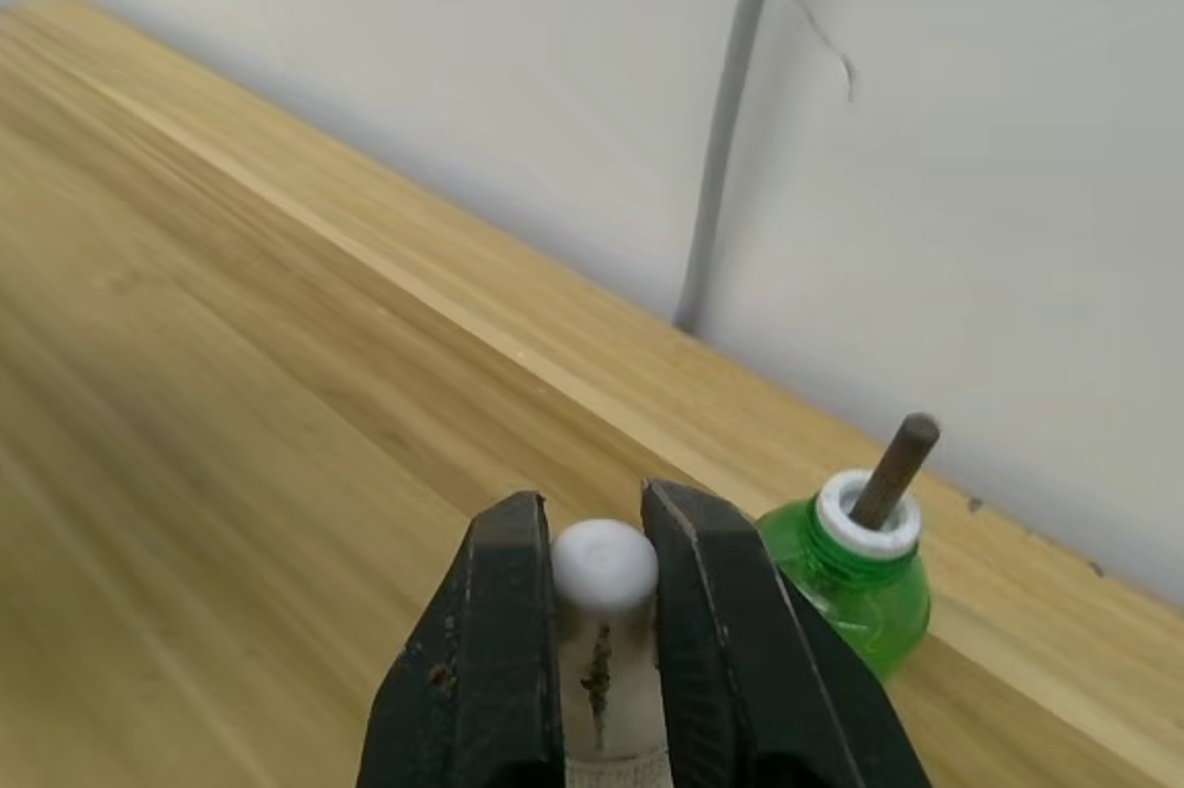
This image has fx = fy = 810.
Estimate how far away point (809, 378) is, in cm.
27.0
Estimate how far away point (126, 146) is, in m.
0.353
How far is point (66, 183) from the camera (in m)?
0.328
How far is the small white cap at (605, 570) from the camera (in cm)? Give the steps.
Real size ≈ 1.1 cm
Endpoints: (605, 520), (605, 618)
Size in the image = 618 - 520 = 98 px
Distance from the camera = focal length * real size / size in the image = 810 * 1.1 / 98 = 9.1 cm
